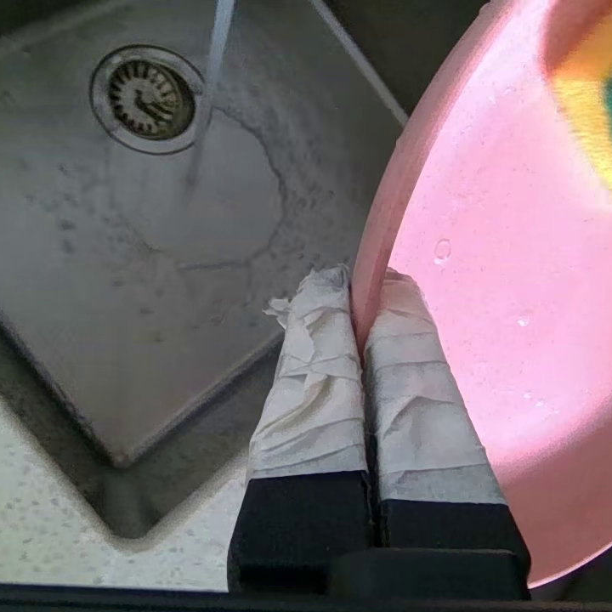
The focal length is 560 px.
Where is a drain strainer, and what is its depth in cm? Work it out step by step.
Location: (146, 82)
Opposite edges: (91, 88), (195, 108)
Apparent size = √((195 - 91)² + (108 - 88)²) = 106 px
Real size ≈ 10.4 cm
Distance = focal length × real size / apparent size = 560 × 10.4 / 106 = 54.9 cm
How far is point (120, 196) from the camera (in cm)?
53.4
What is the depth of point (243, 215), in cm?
57.7
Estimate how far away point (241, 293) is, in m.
0.55
